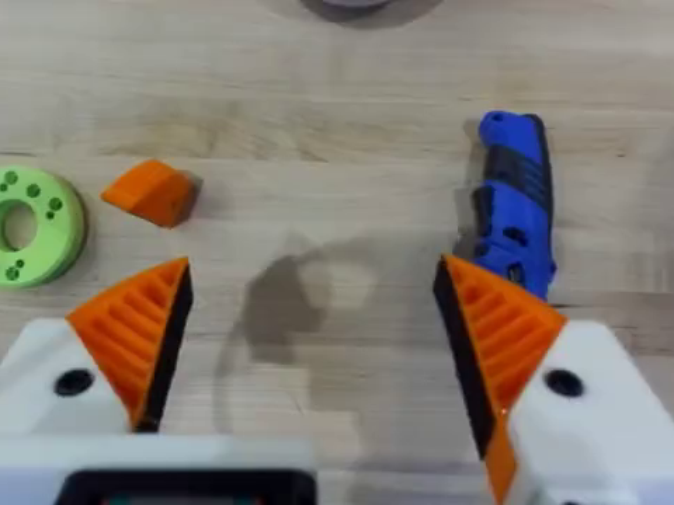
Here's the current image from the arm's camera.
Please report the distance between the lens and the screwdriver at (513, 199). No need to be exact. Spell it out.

Thirty-five centimetres.

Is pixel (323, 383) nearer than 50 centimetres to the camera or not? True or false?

True.

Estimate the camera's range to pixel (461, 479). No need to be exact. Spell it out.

Thirty-eight centimetres.

